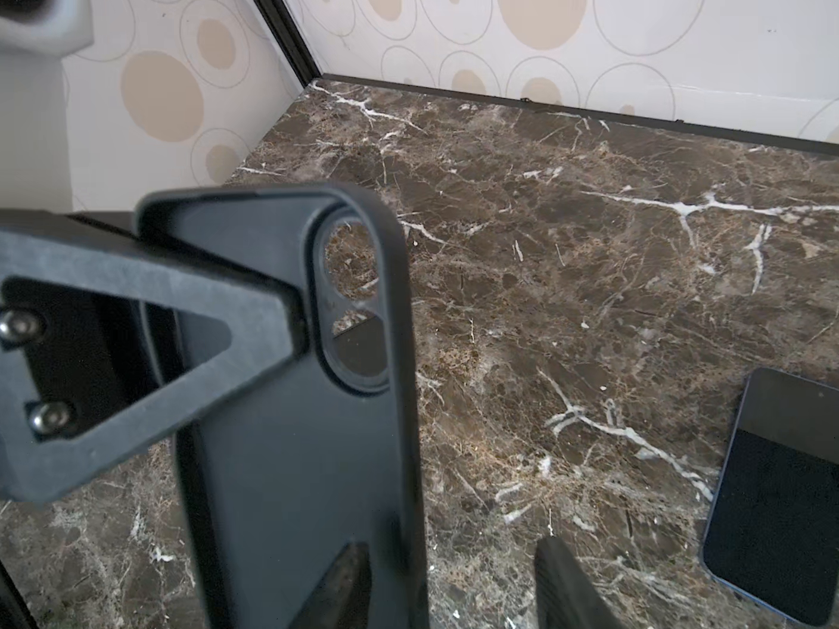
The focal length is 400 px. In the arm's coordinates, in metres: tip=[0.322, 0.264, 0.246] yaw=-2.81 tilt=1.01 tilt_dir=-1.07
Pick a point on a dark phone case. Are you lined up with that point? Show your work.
Dark phone case: at (300, 463)
Spot straight below the gripper: (533, 572)
Gap right in the image: about -0.035 m
Gap up in the image: about 0.021 m
Image right, in the arm's axes = (cos(yaw), sin(yaw)) = (cos(-2.81), sin(-2.81)) = (-0.946, -0.326)
Image up, in the arm's axes = (-sin(yaw), cos(yaw)) = (0.326, -0.946)
Move = gap right * image right + gap up * image up = -0.035 * (-0.946, -0.326) + 0.021 * (0.326, -0.946) = (0.040, -0.008) m
New position = tip + move = (0.322, 0.264) + (0.040, -0.008) = (0.362, 0.256) m
Length of the move = sqrt(0.040^2 + (-0.008)^2) = 0.041 m
Lined up (within 0.02 m)? 0.041 >= 0.02, so no
